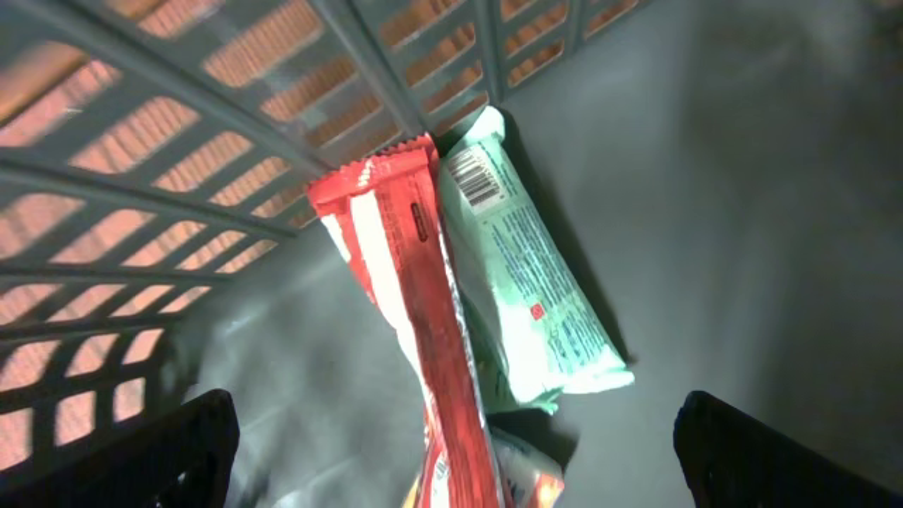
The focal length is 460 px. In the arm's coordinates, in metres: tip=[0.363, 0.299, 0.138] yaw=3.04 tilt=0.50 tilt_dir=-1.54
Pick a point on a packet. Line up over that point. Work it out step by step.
Packet: at (534, 319)
Spot straight below the gripper: (465, 362)
Offset right in the image ~ 0.026 m
Offset up in the image ~ 0.013 m
Image right, in the arm's axes = (cos(yaw), sin(yaw)) = (cos(3.04), sin(3.04)) = (-0.995, 0.101)
Image up, in the arm's axes = (-sin(yaw), cos(yaw)) = (-0.101, -0.995)
Move = offset right * image right + offset up * image up = 0.026 * (-0.995, 0.101) + 0.013 * (-0.101, -0.995) = (-0.027, -0.010) m
New position = tip + move = (0.363, 0.299) + (-0.027, -0.010) = (0.336, 0.289) m
Length of the move = sqrt((-0.027)**2 + (-0.010)**2) = 0.029 m
Lined up before moving (within 0.02 m)? 0.029 >= 0.02, so no
